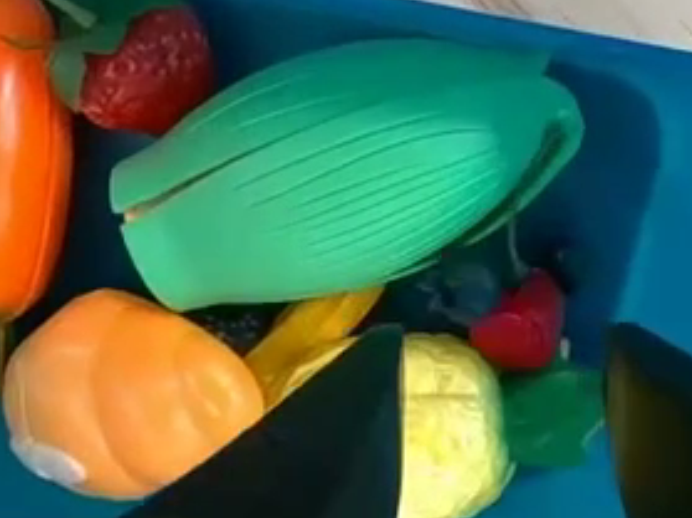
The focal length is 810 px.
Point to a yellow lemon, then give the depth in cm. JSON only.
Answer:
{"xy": [447, 442], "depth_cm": 16.1}

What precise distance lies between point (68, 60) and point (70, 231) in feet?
0.16

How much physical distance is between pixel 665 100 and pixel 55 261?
0.461 feet

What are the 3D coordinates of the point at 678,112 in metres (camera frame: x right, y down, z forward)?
(0.073, -0.032, 0.169)

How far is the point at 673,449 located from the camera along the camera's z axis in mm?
79

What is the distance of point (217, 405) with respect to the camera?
162 mm

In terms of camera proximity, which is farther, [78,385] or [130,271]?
[130,271]

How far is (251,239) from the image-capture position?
0.504 ft

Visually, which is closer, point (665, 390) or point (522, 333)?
point (665, 390)

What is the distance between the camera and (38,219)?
0.18 meters

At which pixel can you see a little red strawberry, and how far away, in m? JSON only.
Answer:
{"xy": [145, 65], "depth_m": 0.162}

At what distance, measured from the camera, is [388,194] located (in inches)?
5.87

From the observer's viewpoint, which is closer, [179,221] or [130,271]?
[179,221]

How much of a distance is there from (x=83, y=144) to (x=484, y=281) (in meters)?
0.10

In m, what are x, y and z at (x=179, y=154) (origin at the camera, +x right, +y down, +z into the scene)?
(-0.031, -0.020, 0.154)

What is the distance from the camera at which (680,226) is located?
163 mm

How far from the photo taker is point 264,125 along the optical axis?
0.15 metres

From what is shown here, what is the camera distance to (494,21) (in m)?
0.12

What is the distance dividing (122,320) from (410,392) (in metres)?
0.06
